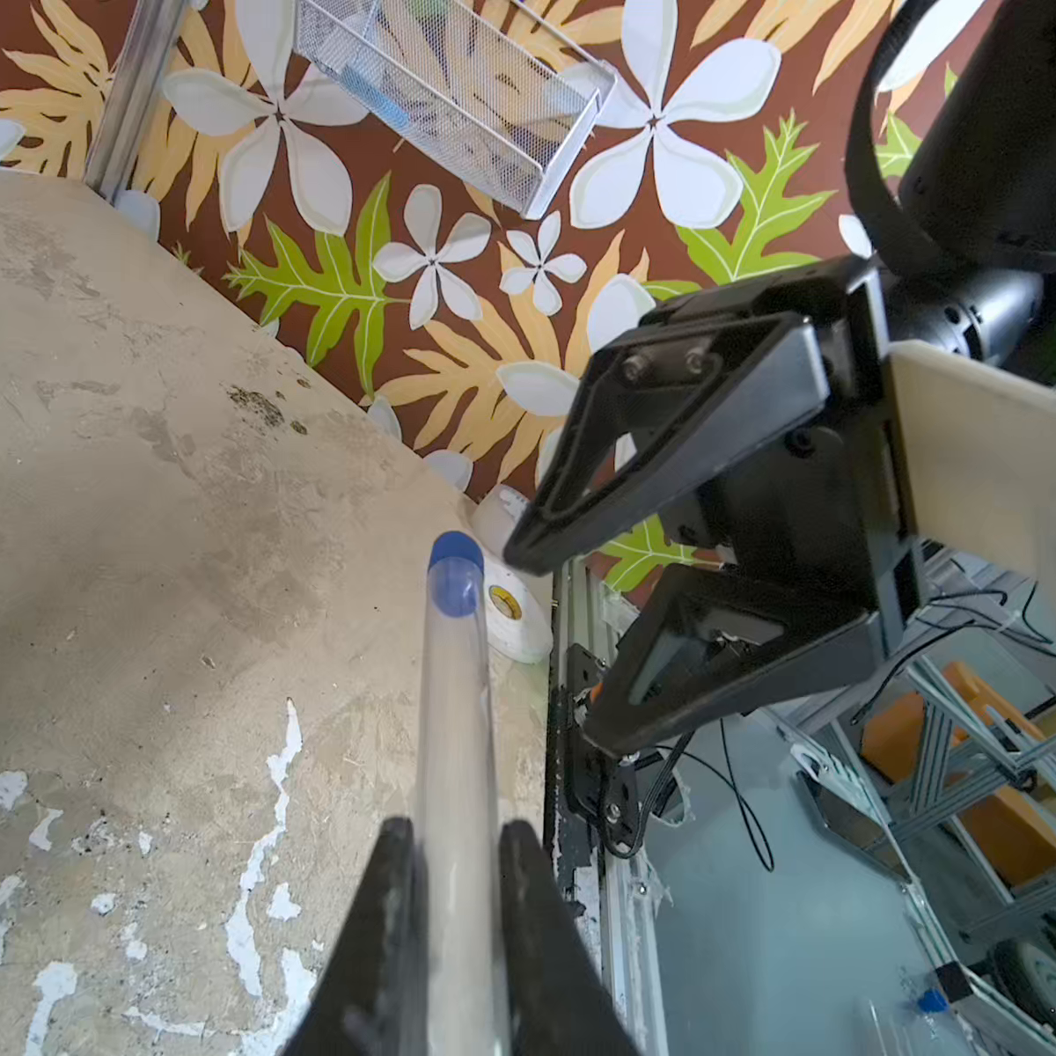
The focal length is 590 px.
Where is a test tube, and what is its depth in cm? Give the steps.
Pixel: (455, 816)
Edge pixels: (415, 796), (495, 792)
Span in the image = √((495 - 415)² + (796 - 792)²) = 80 px
True span ≈ 1.3 cm
Depth = focal length · true span / span in the image = 590 · 1.3 / 80 = 9.6 cm
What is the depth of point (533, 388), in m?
0.741
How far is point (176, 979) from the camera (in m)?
0.236
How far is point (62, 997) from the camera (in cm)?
21.3
